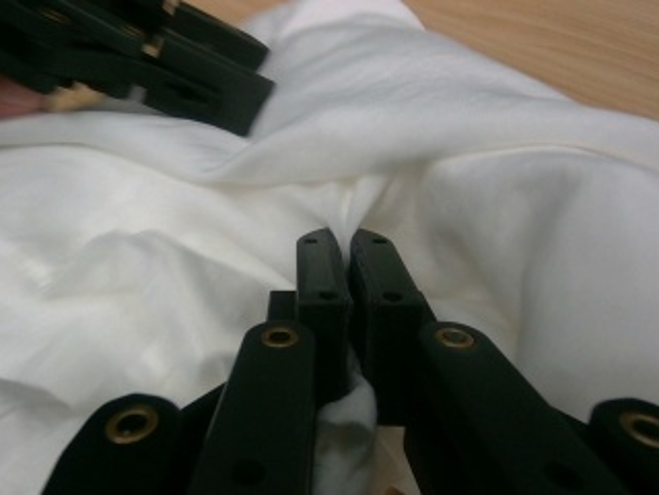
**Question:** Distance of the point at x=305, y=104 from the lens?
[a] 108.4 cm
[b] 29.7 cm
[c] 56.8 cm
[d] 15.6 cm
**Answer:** d

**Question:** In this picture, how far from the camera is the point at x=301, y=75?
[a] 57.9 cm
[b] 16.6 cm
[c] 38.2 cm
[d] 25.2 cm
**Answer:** b

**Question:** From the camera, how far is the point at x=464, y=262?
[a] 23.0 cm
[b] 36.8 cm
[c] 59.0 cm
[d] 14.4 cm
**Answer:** d

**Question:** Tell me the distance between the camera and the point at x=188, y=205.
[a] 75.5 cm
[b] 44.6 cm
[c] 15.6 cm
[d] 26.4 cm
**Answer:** c

